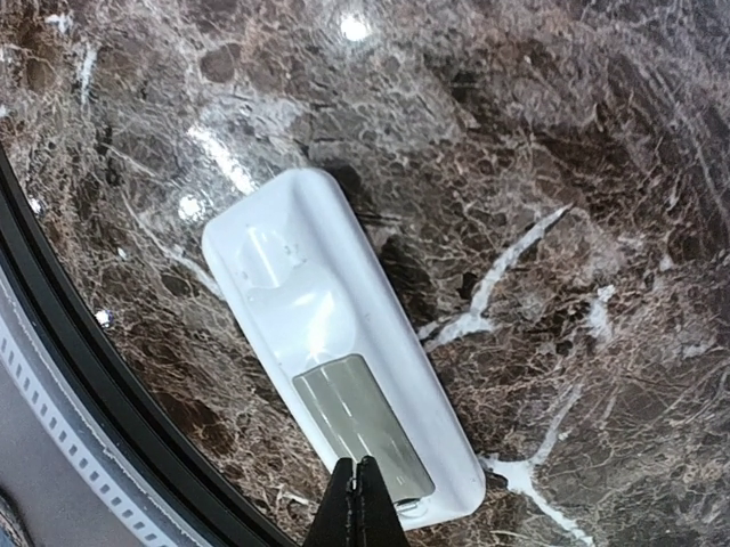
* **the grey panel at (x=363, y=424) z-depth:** 11.0cm
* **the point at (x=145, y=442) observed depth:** 16.9cm
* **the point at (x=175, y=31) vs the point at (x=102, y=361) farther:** the point at (x=102, y=361)
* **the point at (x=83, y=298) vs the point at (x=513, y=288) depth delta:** 4.4cm
